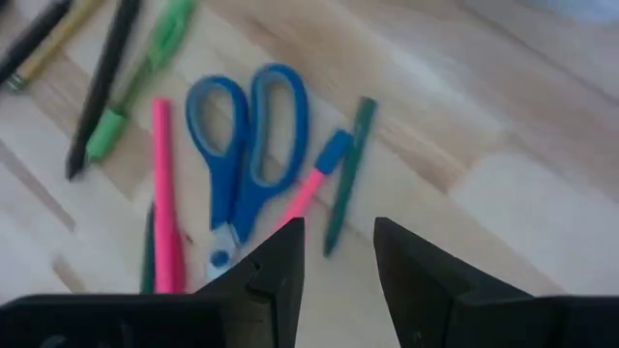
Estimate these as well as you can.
**Question:** If the arm adds an item to the right end of the row formed by the dark green pen at x=348, y=168 and the scissors at x=240, y=159, which one does it go next to, the dark green pen at x=348, y=168 or the scissors at x=240, y=159?
**Answer:** the dark green pen

**Question:** From the camera's view, is it untrue that the dark green pen at x=348, y=168 is not to the right of the pink pen at x=165, y=194?
**Answer:** yes

**Question:** Which way should the wrist camera pan, right or left, to push the pink pen at x=165, y=194 out of the image soonest?
**Answer:** right

